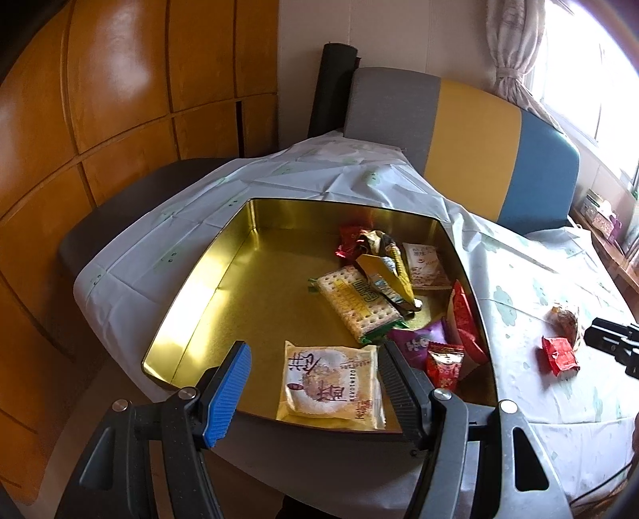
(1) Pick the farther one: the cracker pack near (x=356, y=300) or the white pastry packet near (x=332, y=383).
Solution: The cracker pack.
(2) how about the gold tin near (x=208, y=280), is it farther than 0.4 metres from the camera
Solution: No.
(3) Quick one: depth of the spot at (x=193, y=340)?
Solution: 0.224 metres.
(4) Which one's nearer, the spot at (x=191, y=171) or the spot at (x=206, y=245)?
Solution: The spot at (x=206, y=245).
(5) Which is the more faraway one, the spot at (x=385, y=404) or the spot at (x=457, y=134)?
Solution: The spot at (x=457, y=134).
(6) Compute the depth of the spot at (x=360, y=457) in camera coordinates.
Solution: 0.153 metres.
